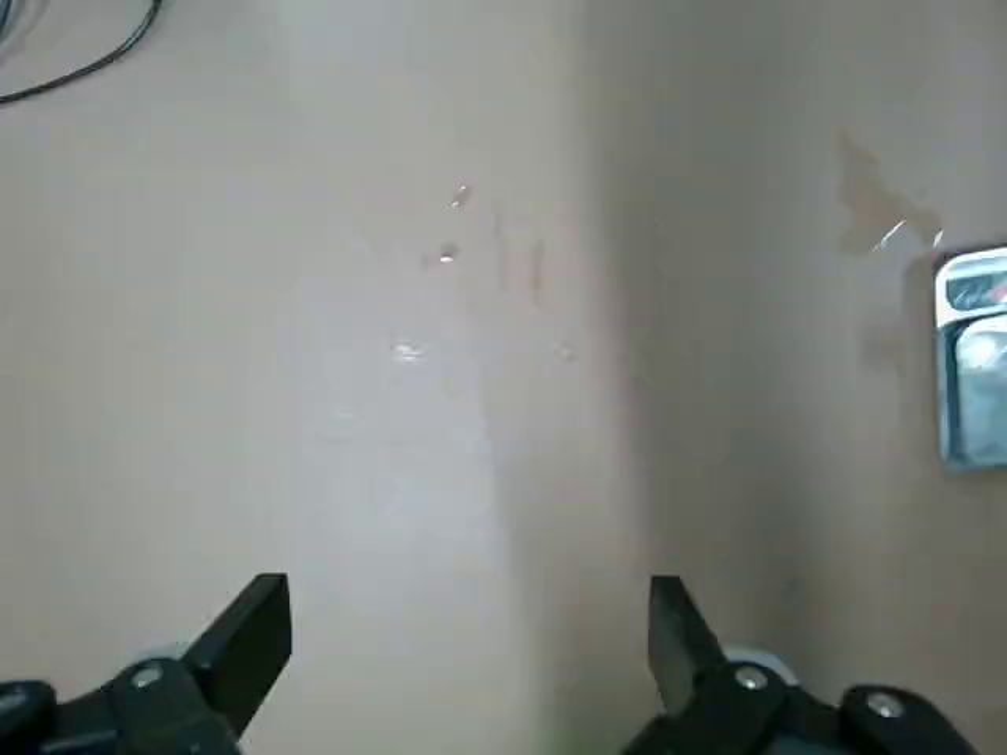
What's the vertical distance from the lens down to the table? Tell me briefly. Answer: The camera is at 583 millimeters.
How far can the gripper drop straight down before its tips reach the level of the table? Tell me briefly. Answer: I'd estimate 440 millimeters.
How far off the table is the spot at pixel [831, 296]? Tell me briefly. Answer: It's 0 millimeters up.
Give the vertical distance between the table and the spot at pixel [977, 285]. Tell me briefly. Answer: Its height is 22 millimeters.
